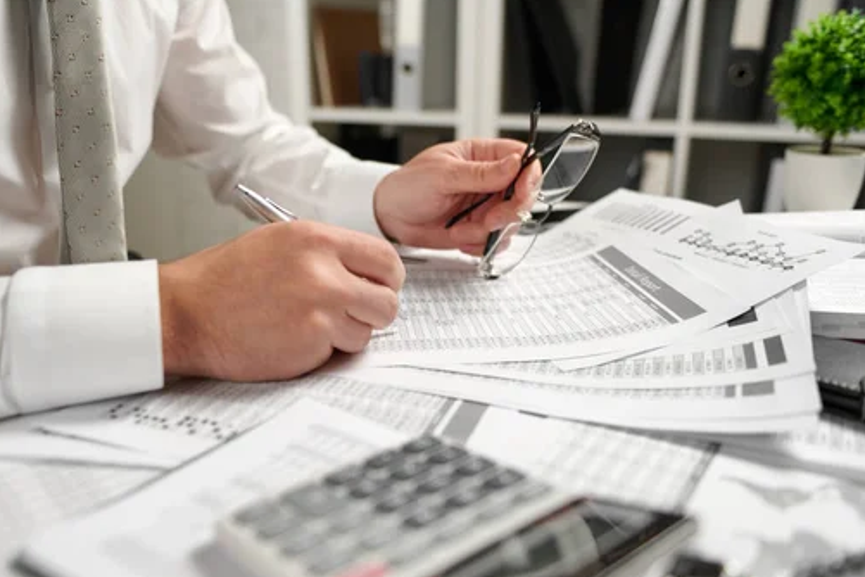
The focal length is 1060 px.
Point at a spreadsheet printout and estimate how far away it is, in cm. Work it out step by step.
Location: (627, 401)
Edge pixels: (344, 374), (817, 412)
Size in pixels = √((817 − 344)² + (412 − 374)²) = 475 px
Real size ≈ 24.3 cm
Depth = focal length × real size / size in pixels = 1060 × 24.3 / 475 = 54.2 cm
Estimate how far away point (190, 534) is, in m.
0.434
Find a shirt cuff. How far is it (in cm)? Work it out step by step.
Location: (82, 334)
Edge pixels: (2, 367), (157, 301)
Size in pixels = √((157 − 2)² + (367 − 301)²) = 168 px
Real size ≈ 8.9 cm
Depth = focal length × real size / size in pixels = 1060 × 8.9 / 168 = 56.2 cm
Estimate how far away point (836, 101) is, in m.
0.975
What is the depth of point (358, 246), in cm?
60.9
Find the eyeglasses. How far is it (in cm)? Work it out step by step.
Location: (551, 192)
Edge pixels: (480, 275), (586, 121)
Size in pixels = √((586 − 480)² + (275 − 121)²) = 187 px
Real size ≈ 13.5 cm
Depth = focal length × real size / size in pixels = 1060 × 13.5 / 187 = 76.5 cm
